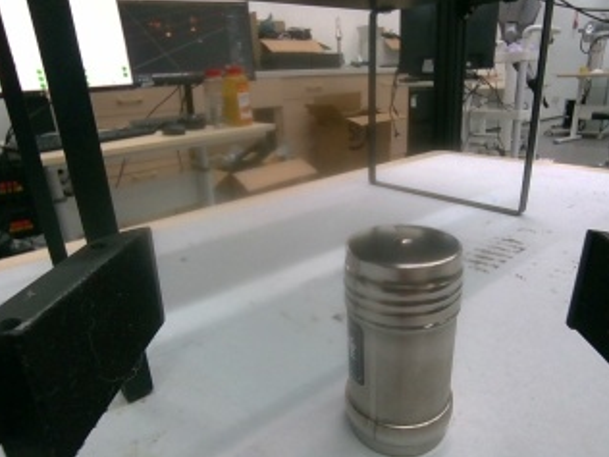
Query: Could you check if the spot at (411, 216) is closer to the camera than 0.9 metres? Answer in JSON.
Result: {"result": true}
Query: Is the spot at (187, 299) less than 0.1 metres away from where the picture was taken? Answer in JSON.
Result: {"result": false}
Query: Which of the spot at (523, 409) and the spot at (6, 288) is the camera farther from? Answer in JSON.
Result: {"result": "spot at (6, 288)"}
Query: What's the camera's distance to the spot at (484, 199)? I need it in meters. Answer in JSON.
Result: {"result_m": 0.451}
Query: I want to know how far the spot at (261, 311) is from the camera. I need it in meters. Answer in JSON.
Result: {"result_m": 0.262}
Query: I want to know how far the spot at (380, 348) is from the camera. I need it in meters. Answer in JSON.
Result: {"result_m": 0.142}
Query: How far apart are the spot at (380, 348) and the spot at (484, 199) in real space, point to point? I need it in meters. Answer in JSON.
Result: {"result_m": 0.361}
